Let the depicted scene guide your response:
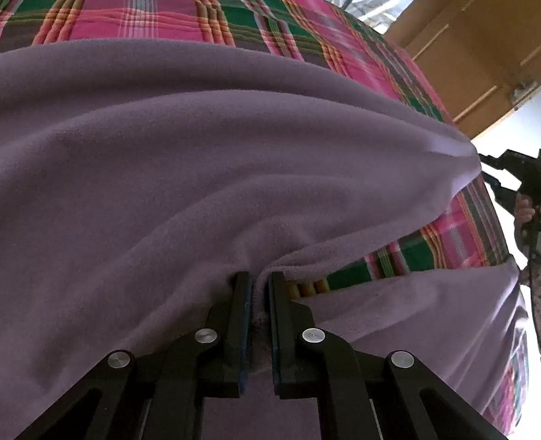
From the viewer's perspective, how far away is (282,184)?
14.7cm

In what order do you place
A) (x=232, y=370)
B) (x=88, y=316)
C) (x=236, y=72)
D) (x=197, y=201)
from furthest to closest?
(x=236, y=72), (x=197, y=201), (x=88, y=316), (x=232, y=370)

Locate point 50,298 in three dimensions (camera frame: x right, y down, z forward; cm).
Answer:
(-8.7, 3.3, 8.4)

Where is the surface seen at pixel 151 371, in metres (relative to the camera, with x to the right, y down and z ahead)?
(-0.032, 0.042, 0.065)

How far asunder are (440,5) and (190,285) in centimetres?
196.5

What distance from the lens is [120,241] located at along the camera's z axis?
4.17 inches

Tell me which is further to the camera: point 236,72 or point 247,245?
point 236,72

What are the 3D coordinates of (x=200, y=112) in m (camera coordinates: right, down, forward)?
(-0.035, -0.053, 0.129)

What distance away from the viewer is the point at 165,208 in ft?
0.391

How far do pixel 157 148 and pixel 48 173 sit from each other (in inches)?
2.12

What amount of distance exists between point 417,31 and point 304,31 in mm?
1662

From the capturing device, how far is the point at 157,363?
68 millimetres

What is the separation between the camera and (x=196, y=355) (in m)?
0.068

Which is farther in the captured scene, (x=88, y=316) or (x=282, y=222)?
(x=282, y=222)

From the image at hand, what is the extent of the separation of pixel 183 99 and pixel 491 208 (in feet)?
1.568

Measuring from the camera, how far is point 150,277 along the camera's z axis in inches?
4.14

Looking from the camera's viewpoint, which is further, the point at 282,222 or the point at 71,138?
the point at 282,222

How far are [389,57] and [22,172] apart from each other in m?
0.522

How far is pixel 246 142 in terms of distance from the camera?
0.146m

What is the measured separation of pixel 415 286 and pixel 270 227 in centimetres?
11.1

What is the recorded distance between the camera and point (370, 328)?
0.468ft

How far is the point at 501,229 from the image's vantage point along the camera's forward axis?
35.7 cm

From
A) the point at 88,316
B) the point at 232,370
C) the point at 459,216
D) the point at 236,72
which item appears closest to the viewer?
the point at 232,370
